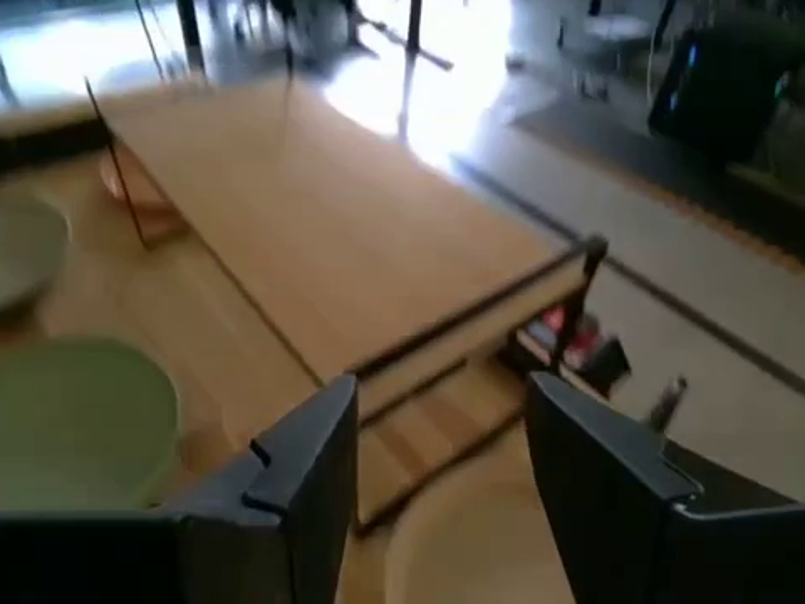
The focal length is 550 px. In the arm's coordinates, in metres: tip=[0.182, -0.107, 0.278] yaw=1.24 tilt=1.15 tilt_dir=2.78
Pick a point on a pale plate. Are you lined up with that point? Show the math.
Pale plate: at (44, 433)
Spot straight below the gripper: below the picture
Offset right in the picture ≈ -0.262 m
Offset up in the picture ≈ 0.159 m
Picture right, in the arm's axes = (cos(yaw), sin(yaw)) = (cos(1.24), sin(1.24)) = (0.325, 0.946)
Picture up, in the arm's axes = (-sin(yaw), cos(yaw)) = (-0.946, 0.325)
Move = offset right × picture right + offset up × picture up = -0.262 × (0.325, 0.946) + 0.159 × (-0.946, 0.325) = (-0.236, -0.196) m
New position = tip + move = (0.182, -0.107) + (-0.236, -0.196) = (-0.054, -0.303) m
Distance to move = √((-0.236)² + (-0.196)²) = 0.307 m
Lined up (within 0.02 m)? 0.307 ≥ 0.02, so no
